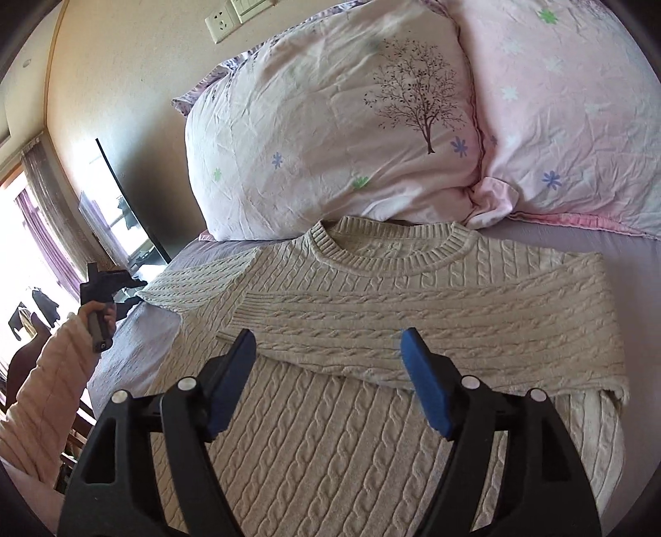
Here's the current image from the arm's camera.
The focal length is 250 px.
The depth of pixel <398, 141> is 26cm.
The depth of pixel <182, 337> is 30cm.
The depth of pixel <274, 340> is 25cm.
The depth of pixel <331, 77> is 23cm.
